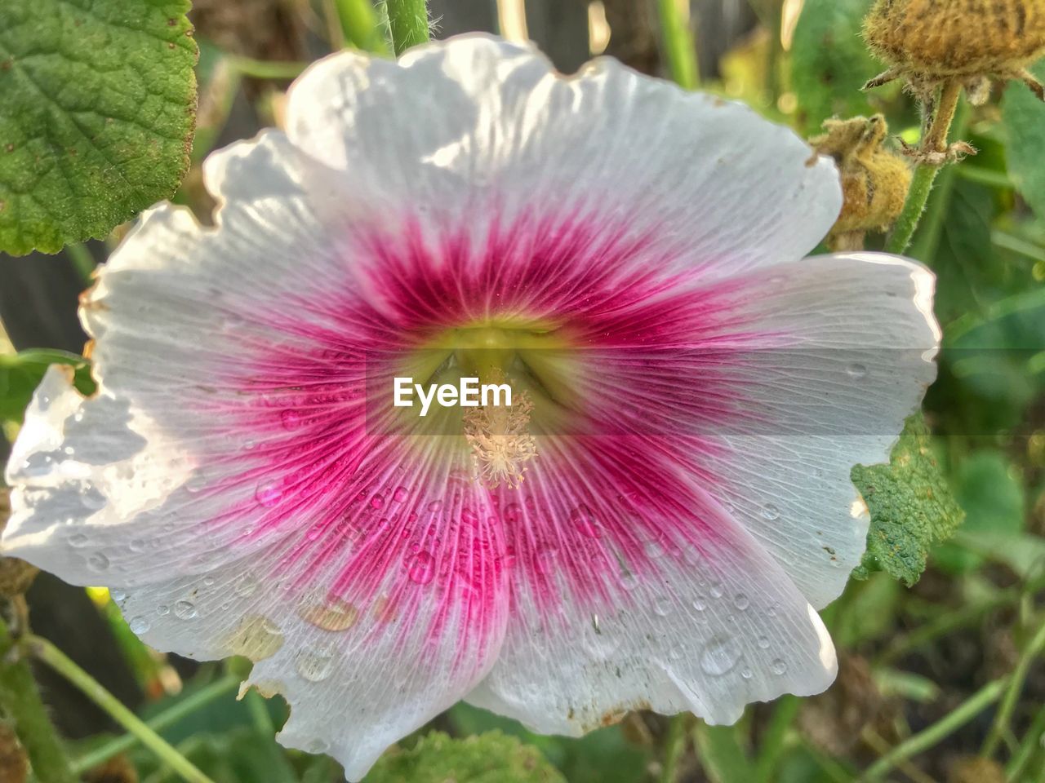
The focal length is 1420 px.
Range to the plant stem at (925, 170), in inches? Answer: 6.4in
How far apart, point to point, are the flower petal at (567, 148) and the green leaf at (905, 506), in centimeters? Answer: 6.9cm
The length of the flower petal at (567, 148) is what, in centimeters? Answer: 5.3cm
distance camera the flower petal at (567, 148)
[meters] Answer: 0.135m
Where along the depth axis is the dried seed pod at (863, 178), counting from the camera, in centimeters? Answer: 16.7cm
